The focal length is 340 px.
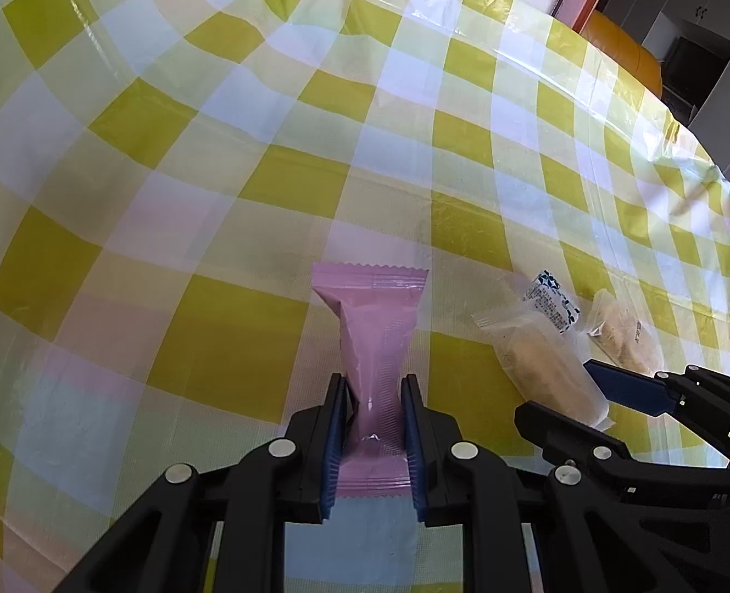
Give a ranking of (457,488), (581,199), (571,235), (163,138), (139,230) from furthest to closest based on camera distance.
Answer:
(581,199) > (571,235) > (163,138) > (139,230) > (457,488)

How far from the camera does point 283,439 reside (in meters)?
0.081

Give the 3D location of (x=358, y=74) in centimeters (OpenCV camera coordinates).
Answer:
(-0.7, -19.7, 25.3)

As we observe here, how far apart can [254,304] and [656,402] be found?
195 millimetres

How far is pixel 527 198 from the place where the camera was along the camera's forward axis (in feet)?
0.810

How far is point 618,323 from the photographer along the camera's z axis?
175 millimetres

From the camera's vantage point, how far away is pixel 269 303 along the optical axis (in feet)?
0.469

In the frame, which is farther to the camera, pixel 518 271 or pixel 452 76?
pixel 452 76

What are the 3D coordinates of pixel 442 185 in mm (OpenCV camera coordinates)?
(54, -78, 224)

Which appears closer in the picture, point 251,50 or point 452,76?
point 251,50

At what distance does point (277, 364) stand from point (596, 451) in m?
0.122

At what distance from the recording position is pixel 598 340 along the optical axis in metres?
0.177

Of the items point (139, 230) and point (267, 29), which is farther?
point (267, 29)

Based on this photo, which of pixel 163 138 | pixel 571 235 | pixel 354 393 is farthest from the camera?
pixel 571 235

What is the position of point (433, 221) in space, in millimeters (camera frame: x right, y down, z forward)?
(42, -46, 201)

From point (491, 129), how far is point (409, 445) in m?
0.291

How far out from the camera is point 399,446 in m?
0.101

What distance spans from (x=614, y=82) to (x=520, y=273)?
362 mm

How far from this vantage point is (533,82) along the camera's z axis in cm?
29.1

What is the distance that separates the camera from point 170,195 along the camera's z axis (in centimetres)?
15.7

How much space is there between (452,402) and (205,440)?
101mm

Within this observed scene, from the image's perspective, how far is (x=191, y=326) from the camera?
12.7 centimetres

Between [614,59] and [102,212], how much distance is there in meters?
0.582
